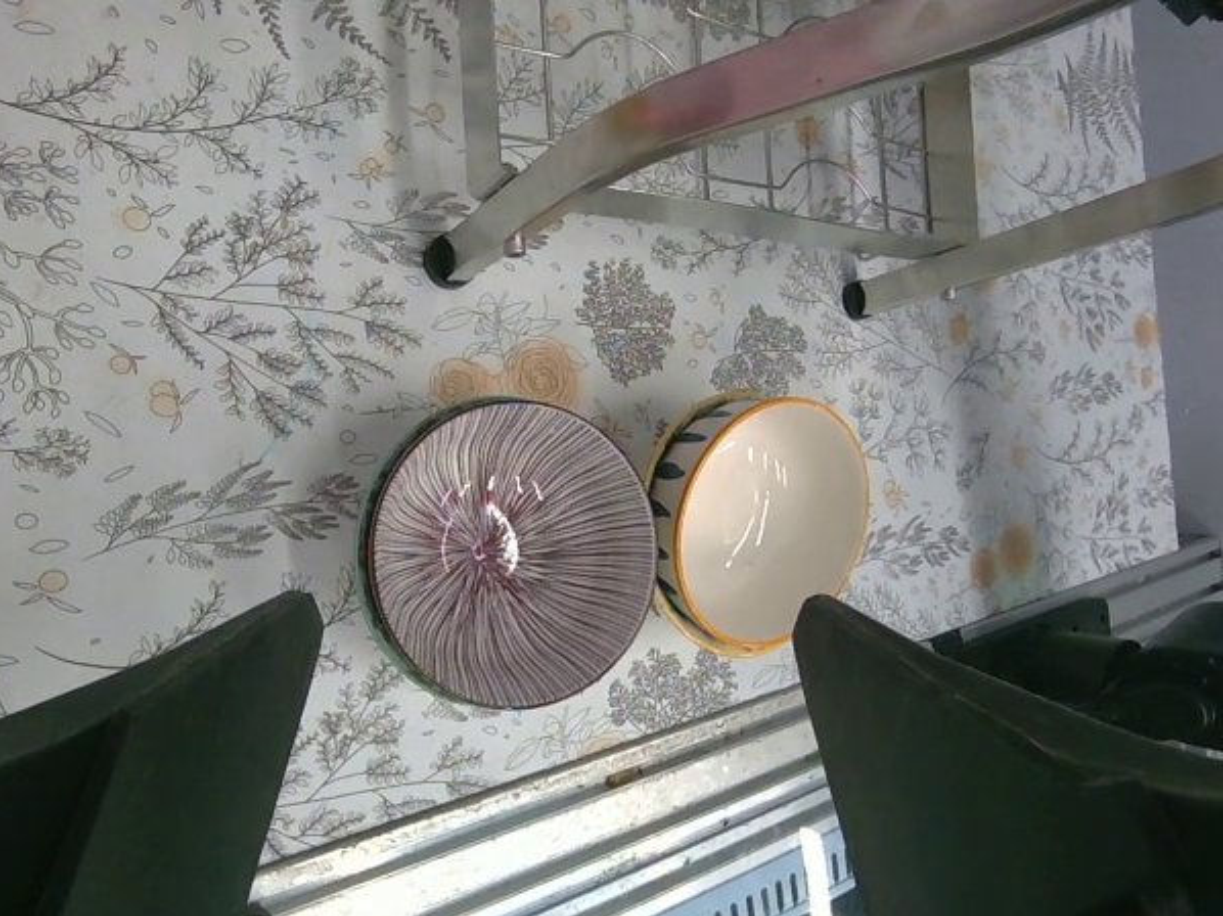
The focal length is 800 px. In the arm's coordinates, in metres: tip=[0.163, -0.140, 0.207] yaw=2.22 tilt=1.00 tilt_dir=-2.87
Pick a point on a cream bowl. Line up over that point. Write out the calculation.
Cream bowl: at (761, 481)
Where the gripper would land: (355, 564)
Offset right in the picture: about 0.197 m
Offset up in the picture: about 0.033 m
Picture right, in the arm's axes = (cos(yaw), sin(yaw)) = (cos(2.22), sin(2.22)) = (-0.605, 0.797)
Picture up, in the arm's axes = (-sin(yaw), cos(yaw)) = (-0.797, -0.605)
Move = offset right * picture right + offset up * picture up = 0.197 * (-0.605, 0.797) + 0.033 * (-0.797, -0.605) = (-0.145, 0.137) m
Target = tip + move = (0.163, -0.140) + (-0.145, 0.137) = (0.018, -0.003) m
Distance to move = sqrt((-0.145)^2 + 0.137^2) = 0.199 m
Already lined up (within 0.02 m)? 0.199 >= 0.02, so no
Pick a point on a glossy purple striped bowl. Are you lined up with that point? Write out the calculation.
Glossy purple striped bowl: at (508, 557)
Where the gripper would land: (355, 564)
Offset right in the picture: about 0.073 m
Offset up in the picture: about 0.000 m
Picture right, in the arm's axes = (cos(yaw), sin(yaw)) = (cos(2.22), sin(2.22)) = (-0.605, 0.797)
Picture up, in the arm's axes = (-sin(yaw), cos(yaw)) = (-0.797, -0.605)
Move = offset right * picture right + offset up * picture up = 0.073 * (-0.605, 0.797) + 0.000 * (-0.797, -0.605) = (-0.044, 0.058) m
Target = tip + move = (0.163, -0.140) + (-0.044, 0.058) = (0.119, -0.082) m
Distance to move = sqrt((-0.044)^2 + 0.058^2) = 0.073 m
Lined up (within 0.02 m)? 0.073 >= 0.02, so no
